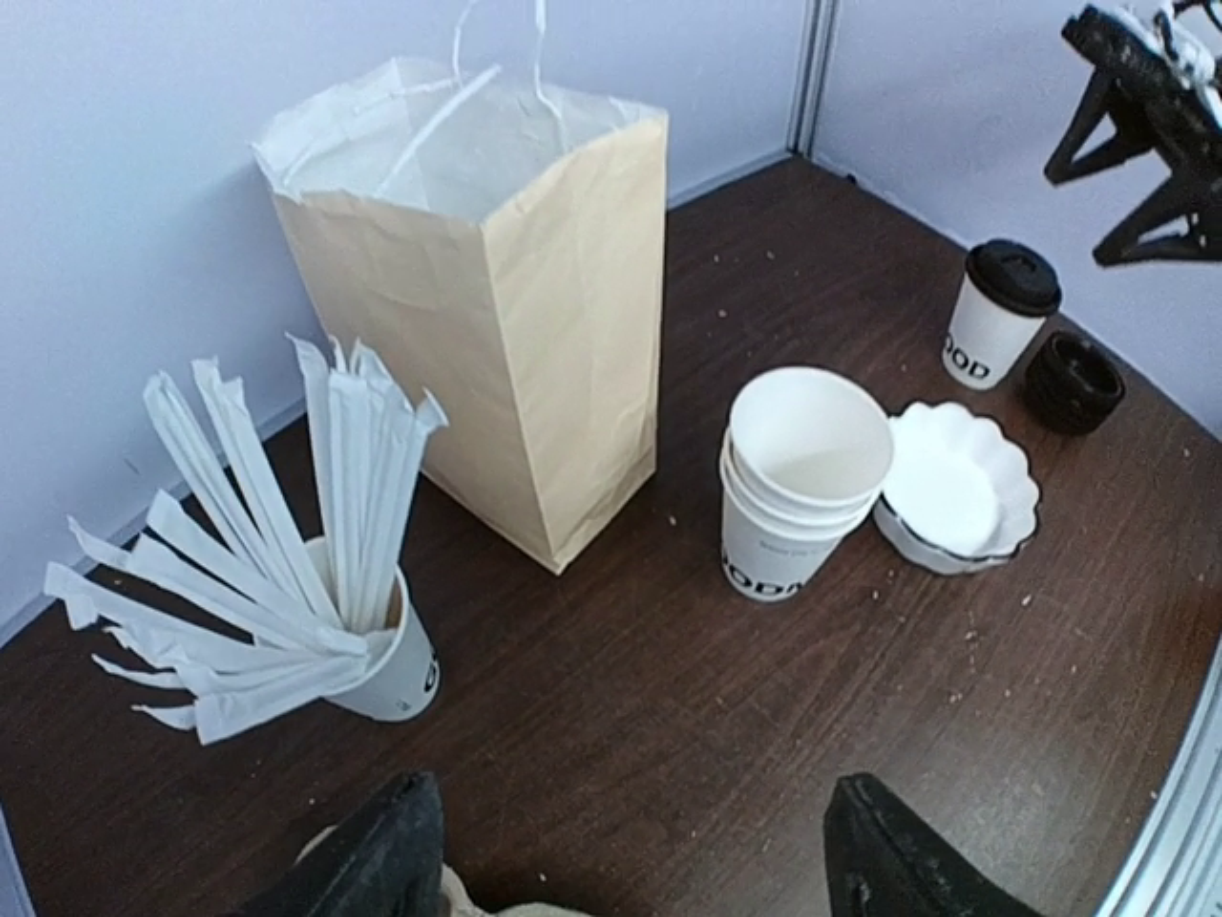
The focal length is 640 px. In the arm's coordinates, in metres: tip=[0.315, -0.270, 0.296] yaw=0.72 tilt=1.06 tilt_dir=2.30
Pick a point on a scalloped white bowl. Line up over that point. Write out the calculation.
Scalloped white bowl: at (961, 495)
Spot straight below the gripper: (637, 866)
Error right in the picture ≈ 0.248 m
Error up in the picture ≈ 0.247 m
Picture right, in the arm's axes = (cos(yaw), sin(yaw)) = (cos(0.72), sin(0.72)) = (0.752, 0.659)
Picture up, in the arm's axes = (-sin(yaw), cos(yaw)) = (-0.659, 0.752)
Move = error right * picture right + error up * picture up = 0.248 * (0.752, 0.659) + 0.247 * (-0.659, 0.752) = (0.024, 0.349) m
New position = tip + move = (0.315, -0.270) + (0.024, 0.349) = (0.339, 0.079) m
Length of the move = sqrt(0.024^2 + 0.349^2) = 0.350 m
Lined up before the move (within 0.02 m)? 0.350 >= 0.02, so no
